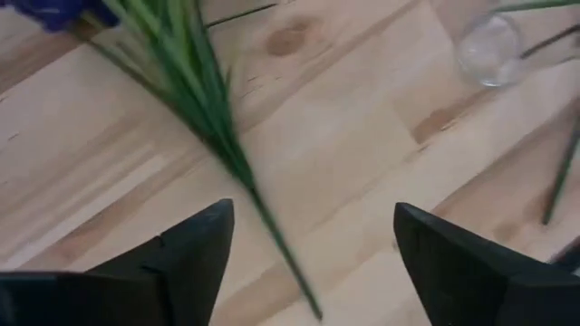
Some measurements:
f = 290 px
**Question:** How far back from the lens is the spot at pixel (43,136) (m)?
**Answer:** 0.174 m or so.

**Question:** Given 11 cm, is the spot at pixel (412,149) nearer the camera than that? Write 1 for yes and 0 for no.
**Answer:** 0

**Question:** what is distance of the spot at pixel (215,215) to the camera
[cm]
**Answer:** Depth: 9.0 cm.

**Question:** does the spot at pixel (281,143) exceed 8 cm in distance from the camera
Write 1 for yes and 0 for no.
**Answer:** 1

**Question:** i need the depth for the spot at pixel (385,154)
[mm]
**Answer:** It's about 205 mm away.

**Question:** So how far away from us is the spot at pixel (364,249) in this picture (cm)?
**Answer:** The spot at pixel (364,249) sits about 20.6 cm away.

